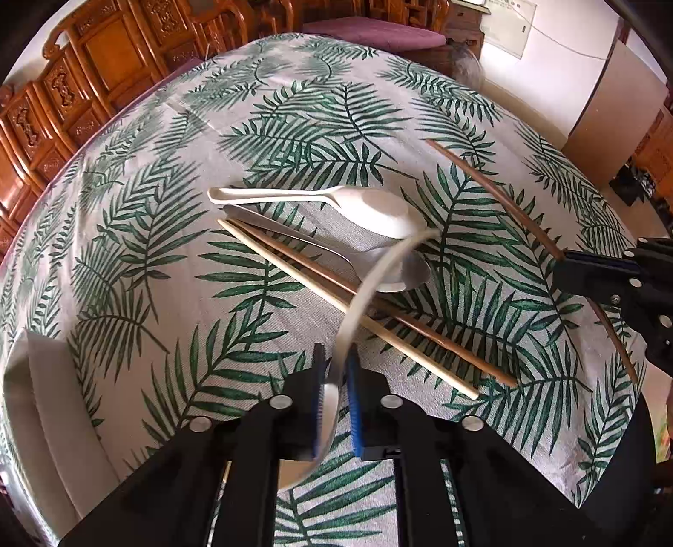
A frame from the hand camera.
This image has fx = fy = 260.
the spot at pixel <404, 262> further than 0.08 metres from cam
yes
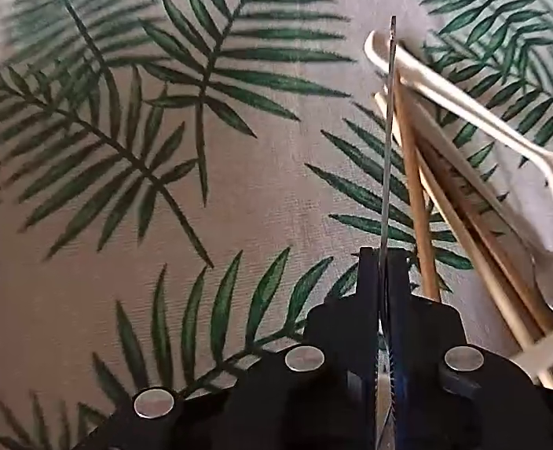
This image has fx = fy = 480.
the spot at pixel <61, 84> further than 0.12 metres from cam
yes
